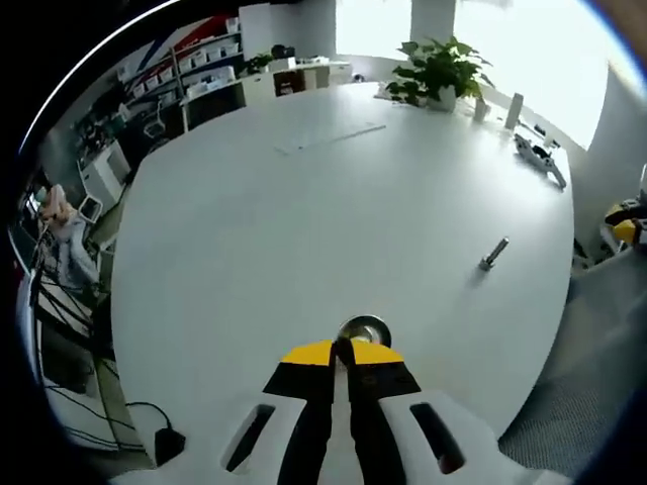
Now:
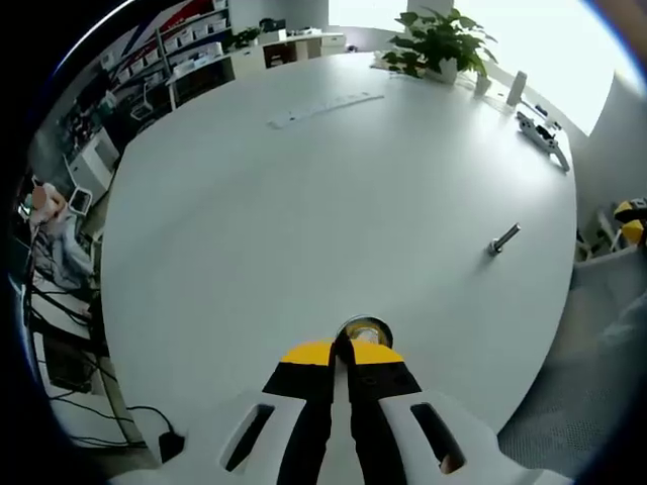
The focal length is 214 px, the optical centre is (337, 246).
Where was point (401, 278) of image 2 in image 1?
[398, 291]
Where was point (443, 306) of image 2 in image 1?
[438, 317]
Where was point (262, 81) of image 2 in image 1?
[271, 109]
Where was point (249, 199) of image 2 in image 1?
[259, 218]
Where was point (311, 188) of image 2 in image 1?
[317, 210]
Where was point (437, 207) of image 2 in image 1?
[433, 227]
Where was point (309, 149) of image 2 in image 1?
[316, 175]
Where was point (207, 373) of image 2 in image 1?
[210, 374]
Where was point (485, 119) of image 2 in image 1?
[484, 144]
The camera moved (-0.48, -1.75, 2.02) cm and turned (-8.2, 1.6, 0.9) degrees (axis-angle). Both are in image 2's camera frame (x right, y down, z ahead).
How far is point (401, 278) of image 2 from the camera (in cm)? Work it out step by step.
Same point in image 1: (398, 291)
Lens distortion: small
With the camera's turn undone = (398, 291) rotated by (8.2, -1.6, -0.9) degrees = (391, 259)
Disparity in y = 259 - 278 = -19 px
Pixels from centre = 259 - 246 = 13 px
Depth = (focal length * move down - pixels from centre * move ahead) / disparity = (214 * (-1.75) - 13 * 2.02) / (-19) = (-374.5 - 26.26) / (-19) = -400.76 / (-19) = 21.1 cm
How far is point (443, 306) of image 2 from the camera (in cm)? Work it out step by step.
Same point in image 1: (438, 317)
Lens distortion: too large to triangulate
Depth by eye: about 19.7 cm
